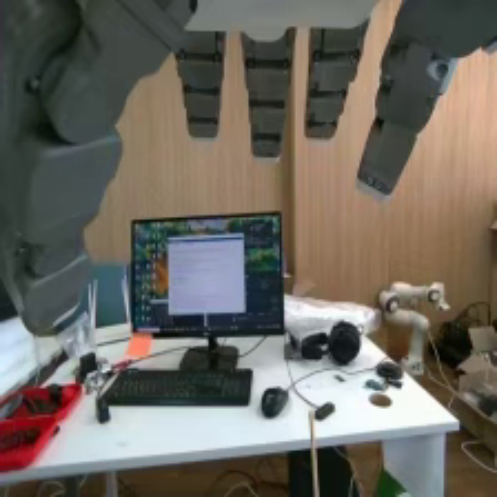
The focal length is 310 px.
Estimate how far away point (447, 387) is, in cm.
247.8
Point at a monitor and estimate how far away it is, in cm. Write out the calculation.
Location: (211, 278)
Edges: (132, 290), (282, 290)
Apparent size = 282 - 132 = 150 px
Actual size ≈ 54.2 cm
Distance from the camera = focal length · actual size / apparent size = 310 · 54.2 / 150 = 112.0 cm
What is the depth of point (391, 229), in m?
2.817
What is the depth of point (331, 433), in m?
0.736
